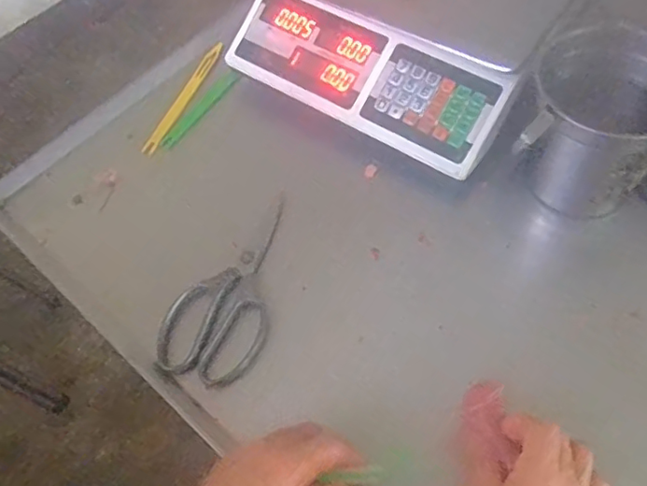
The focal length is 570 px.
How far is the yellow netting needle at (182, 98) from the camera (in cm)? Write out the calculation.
Edge pixels: (220, 42), (146, 155)
Real size parallel to the image plane ≈ 16.0 cm
Apparent size = sqrt((220 - 146)^2 + (155 - 42)^2) = 135 px
Depth = focal length * real size / apparent size = 570 * 16.0 / 135 = 67.6 cm
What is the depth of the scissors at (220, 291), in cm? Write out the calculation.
Edge pixels: (282, 195), (157, 371)
Real size parallel to the image plane ≈ 20.7 cm
Apparent size = sqrt((282 - 157)^2 + (371 - 195)^2) = 216 px
Depth = focal length * real size / apparent size = 570 * 20.7 / 216 = 54.6 cm
